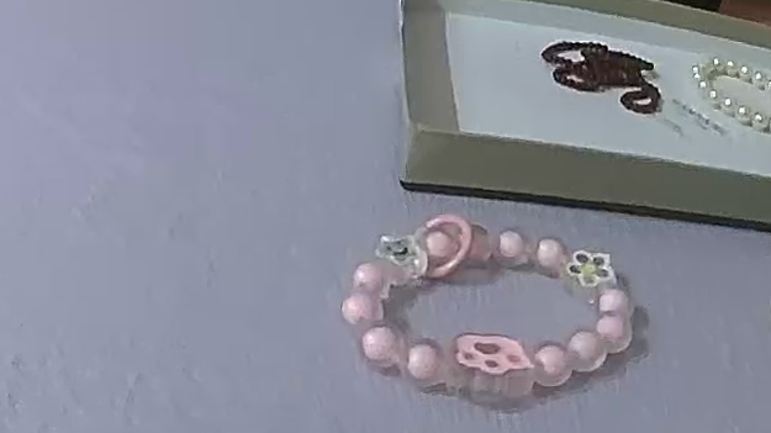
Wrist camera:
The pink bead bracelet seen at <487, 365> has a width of 8.7 centimeters.
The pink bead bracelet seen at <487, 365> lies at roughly 21.1 centimeters from the camera.
